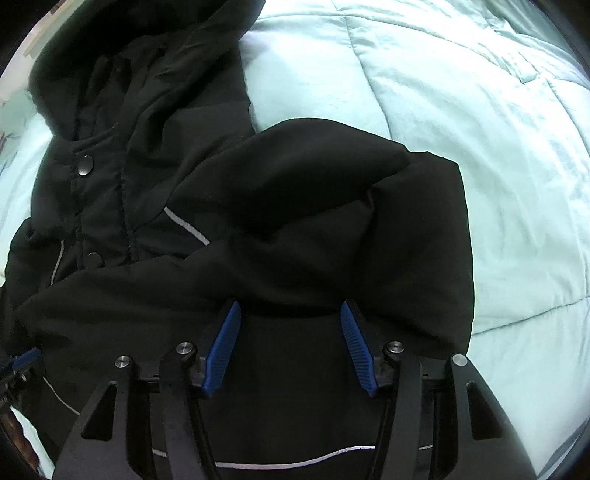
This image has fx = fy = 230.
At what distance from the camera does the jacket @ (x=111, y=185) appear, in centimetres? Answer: Approx. 16 centimetres.
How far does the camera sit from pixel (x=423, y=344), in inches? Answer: Approx. 4 inches.
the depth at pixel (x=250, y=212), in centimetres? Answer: Approx. 13 centimetres.
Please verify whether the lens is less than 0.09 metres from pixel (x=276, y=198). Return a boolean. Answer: False
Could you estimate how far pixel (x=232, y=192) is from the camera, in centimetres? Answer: Approx. 13 centimetres.
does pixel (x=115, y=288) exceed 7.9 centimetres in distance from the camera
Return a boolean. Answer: True
